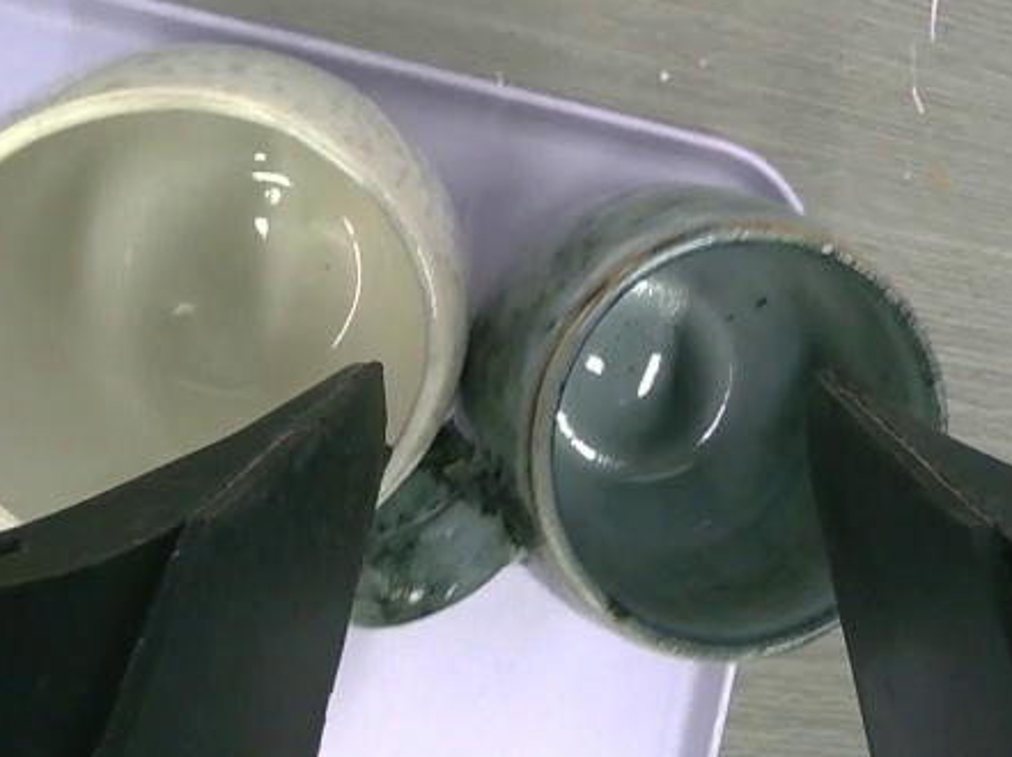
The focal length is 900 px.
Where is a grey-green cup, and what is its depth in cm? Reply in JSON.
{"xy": [648, 352], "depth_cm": 24.3}
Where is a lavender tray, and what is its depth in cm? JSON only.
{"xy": [478, 712], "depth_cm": 24.0}
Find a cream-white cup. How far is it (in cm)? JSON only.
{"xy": [198, 230], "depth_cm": 18.6}
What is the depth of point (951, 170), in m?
0.27
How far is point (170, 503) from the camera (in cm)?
8.8
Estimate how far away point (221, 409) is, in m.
0.19
